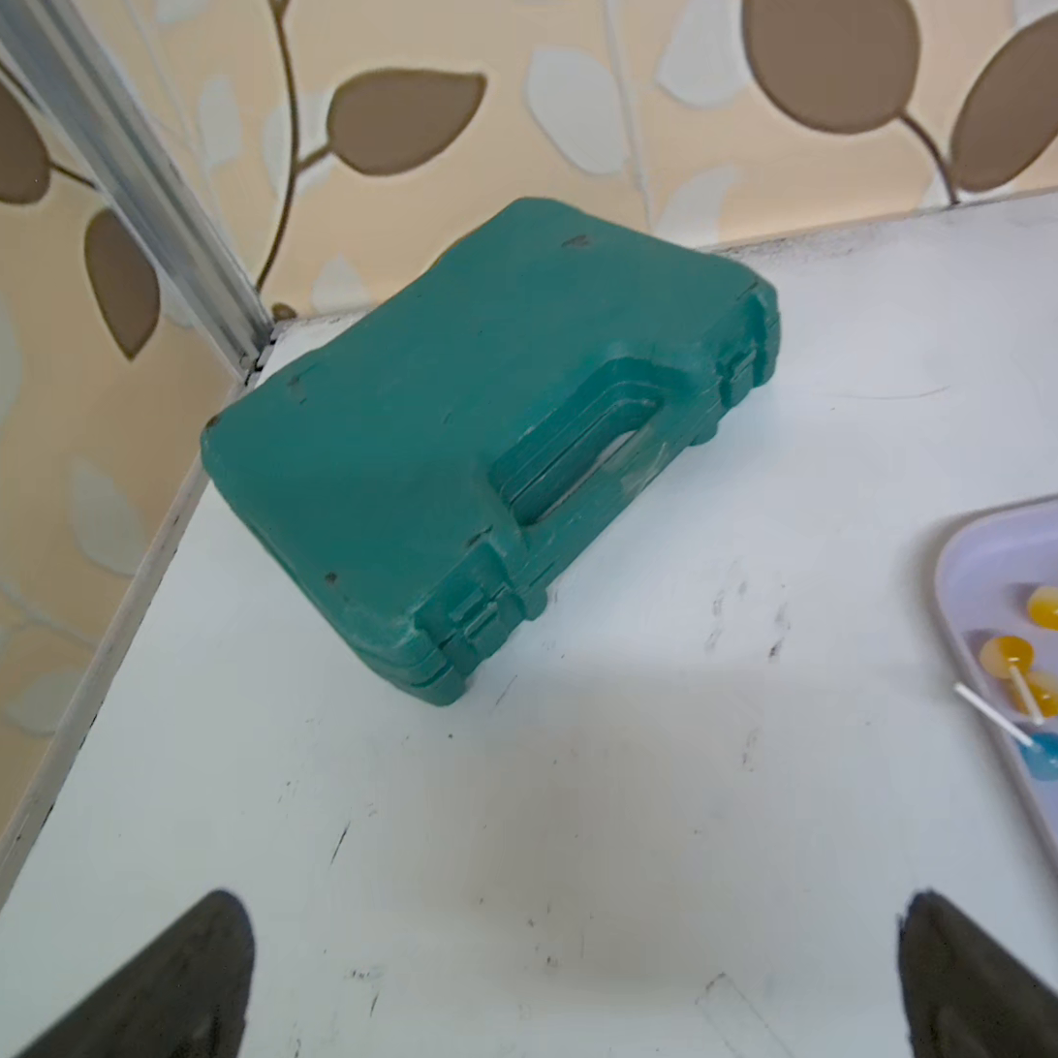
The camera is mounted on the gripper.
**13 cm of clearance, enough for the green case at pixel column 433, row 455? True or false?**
false

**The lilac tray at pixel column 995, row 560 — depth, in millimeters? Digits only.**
255

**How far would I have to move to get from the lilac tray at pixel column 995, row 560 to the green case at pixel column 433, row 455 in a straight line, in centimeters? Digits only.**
23.0

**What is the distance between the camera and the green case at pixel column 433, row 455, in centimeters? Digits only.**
27.7

